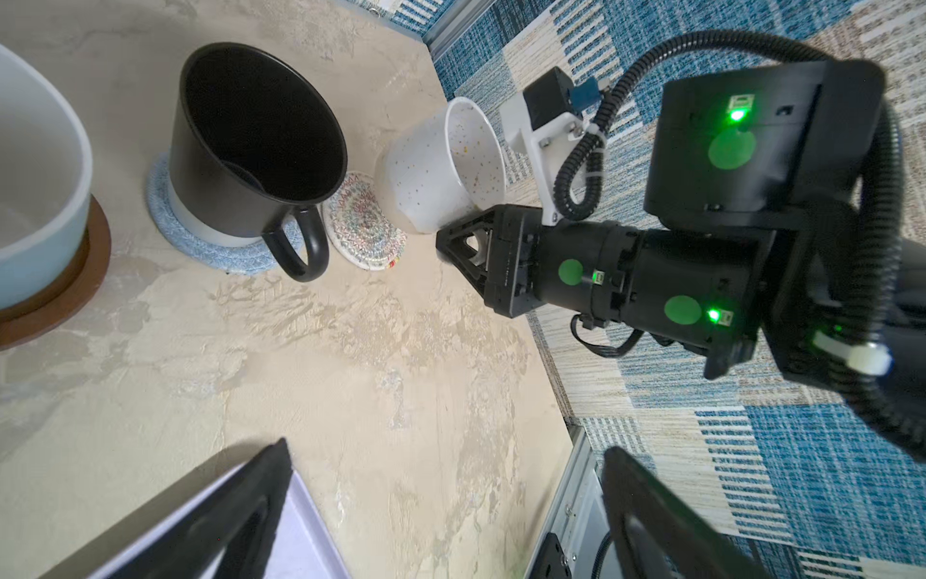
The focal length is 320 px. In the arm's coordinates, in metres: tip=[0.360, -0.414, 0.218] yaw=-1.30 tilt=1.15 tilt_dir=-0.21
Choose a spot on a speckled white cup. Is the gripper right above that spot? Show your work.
Speckled white cup: pixel (439, 179)
Going straight down, the gripper lands at: (227, 463)
Offset right in the picture ≈ 0.053 m
Offset up in the picture ≈ 0.175 m
Picture right, in the arm's axes = (cos(yaw), sin(yaw)) = (cos(-1.30), sin(-1.30)) = (0.267, -0.964)
Picture up, in the arm's axes = (-sin(yaw), cos(yaw)) = (0.964, 0.267)
Move = offset right · picture right + offset up · picture up = 0.053 · (0.267, -0.964) + 0.175 · (0.964, 0.267) = (0.183, -0.004) m
Target = tip + move = (0.360, -0.414) + (0.183, -0.004) = (0.543, -0.418) m
Distance to move = √(0.183² + (-0.004)²) = 0.183 m
Lined up (within 0.02 m)? 0.183 ≥ 0.02, so no
